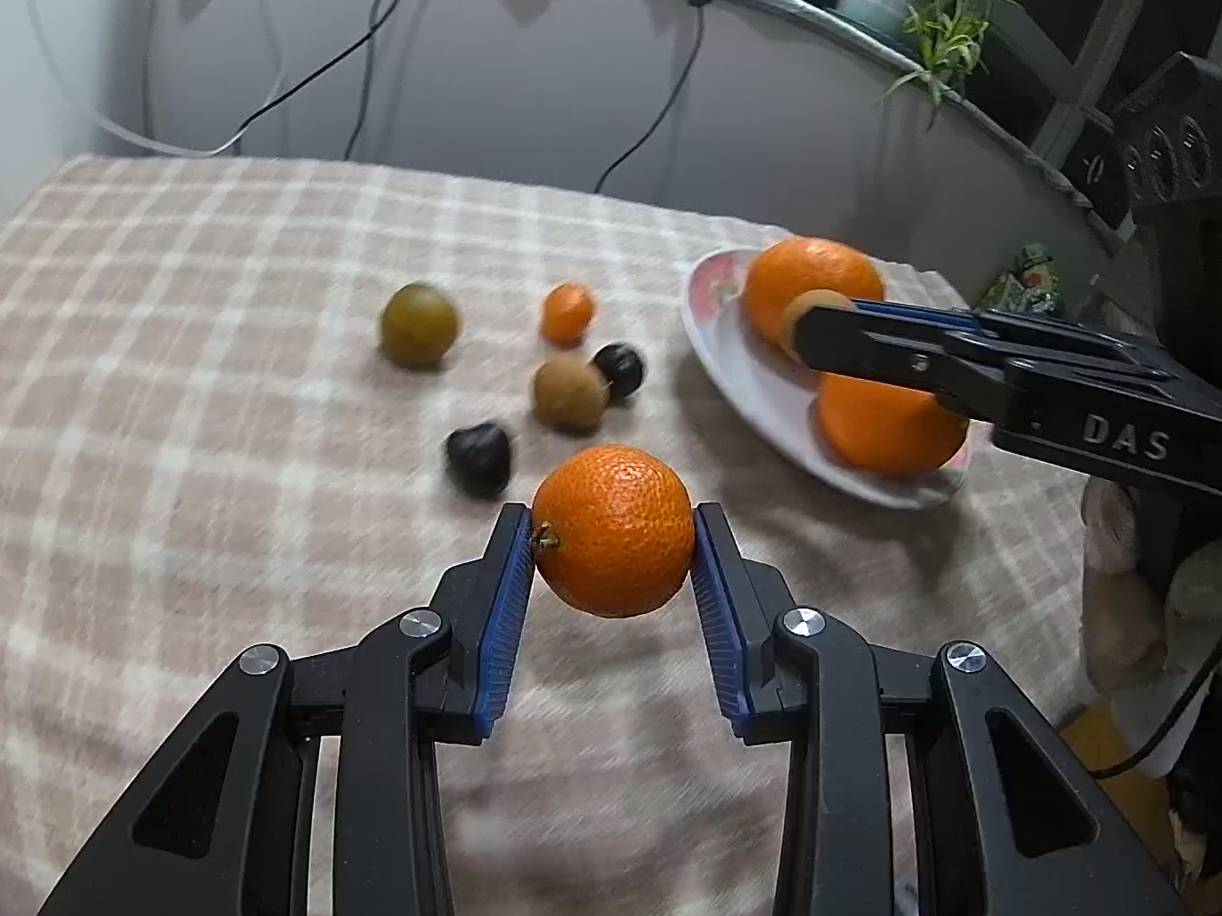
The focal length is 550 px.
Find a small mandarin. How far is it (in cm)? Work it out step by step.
Position in the image: (568, 314)
Edges: (552, 345), (579, 283)
Apparent size = sqrt((579 - 552)^2 + (345 - 283)^2) = 68 px
Actual size ≈ 3.1 cm
Distance from the camera = focal length * actual size / apparent size = 550 * 3.1 / 68 = 25.1 cm
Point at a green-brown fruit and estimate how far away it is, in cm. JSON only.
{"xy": [418, 325], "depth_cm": 20.1}
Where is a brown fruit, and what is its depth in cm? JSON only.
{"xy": [568, 394], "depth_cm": 20.5}
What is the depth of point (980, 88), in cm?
128.3
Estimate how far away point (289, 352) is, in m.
0.20
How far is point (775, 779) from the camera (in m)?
0.14
